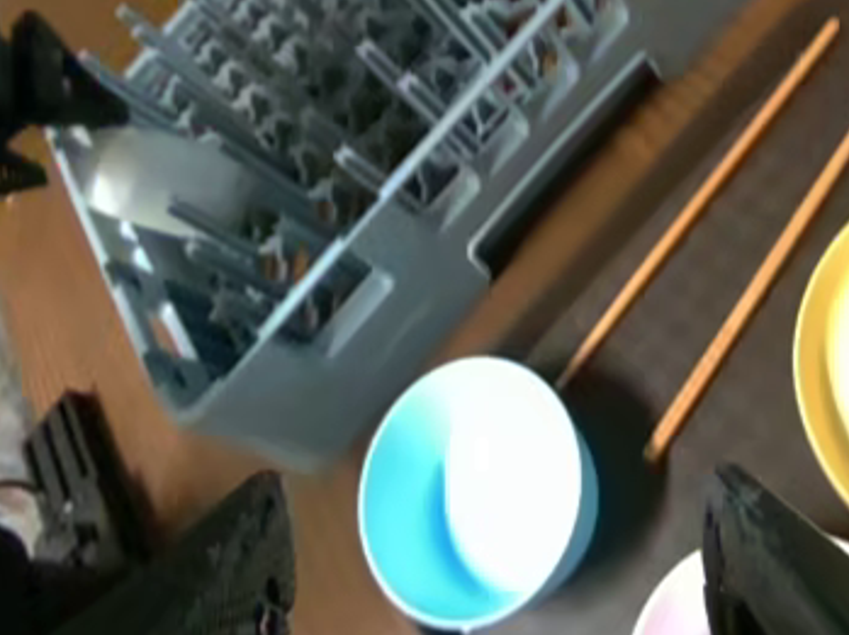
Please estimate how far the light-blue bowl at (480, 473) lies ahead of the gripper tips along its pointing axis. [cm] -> Still 25.0 cm.
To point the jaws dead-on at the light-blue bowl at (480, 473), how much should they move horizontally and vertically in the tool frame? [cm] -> Shift 0.2 cm to the left and 20.4 cm down.
